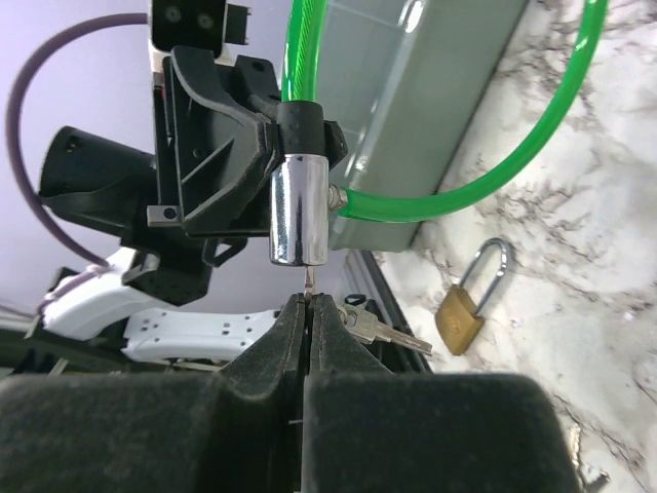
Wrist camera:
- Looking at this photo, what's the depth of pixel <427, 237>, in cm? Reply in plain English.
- The z-distance from the camera to pixel <427, 237> is 50.9 cm.
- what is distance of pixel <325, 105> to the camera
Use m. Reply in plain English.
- Along the camera's viewing axis, pixel <325, 105> is 0.432 m out.
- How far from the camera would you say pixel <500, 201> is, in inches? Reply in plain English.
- Along the camera's viewing axis, pixel <500, 201> is 15.0 in out.
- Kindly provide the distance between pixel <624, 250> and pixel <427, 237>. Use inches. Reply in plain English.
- A straight line from pixel <624, 250> to pixel <427, 237> would be 10.5 in long.
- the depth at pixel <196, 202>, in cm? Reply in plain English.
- From the viewpoint of this photo, pixel <196, 202> is 19.6 cm away.
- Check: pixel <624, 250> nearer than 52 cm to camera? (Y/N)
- Y
